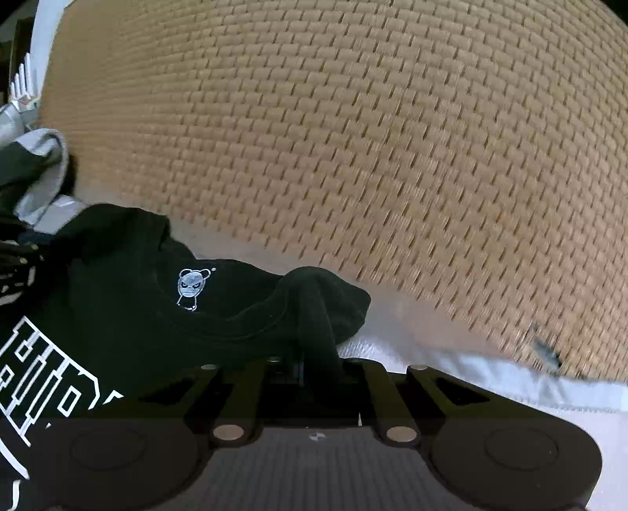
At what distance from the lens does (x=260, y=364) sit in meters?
0.092

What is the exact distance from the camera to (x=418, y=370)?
0.284 feet

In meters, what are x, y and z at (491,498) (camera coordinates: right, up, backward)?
(0.030, -0.038, -0.032)

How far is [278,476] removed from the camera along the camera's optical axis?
1.70 inches

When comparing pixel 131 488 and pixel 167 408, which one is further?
pixel 167 408

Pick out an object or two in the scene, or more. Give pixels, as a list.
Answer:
- small white logo [192, 289]

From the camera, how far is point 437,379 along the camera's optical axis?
0.081 metres

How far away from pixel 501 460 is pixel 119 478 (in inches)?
2.85

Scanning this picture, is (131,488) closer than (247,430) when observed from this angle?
Yes

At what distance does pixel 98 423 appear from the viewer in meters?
0.048

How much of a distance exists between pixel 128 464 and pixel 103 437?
0.011 metres

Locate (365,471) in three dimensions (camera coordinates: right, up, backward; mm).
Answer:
(9, -36, -45)

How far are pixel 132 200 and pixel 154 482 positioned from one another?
1.172ft

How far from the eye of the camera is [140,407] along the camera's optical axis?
0.189ft

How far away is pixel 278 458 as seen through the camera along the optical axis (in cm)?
4.8

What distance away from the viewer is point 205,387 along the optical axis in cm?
7.2
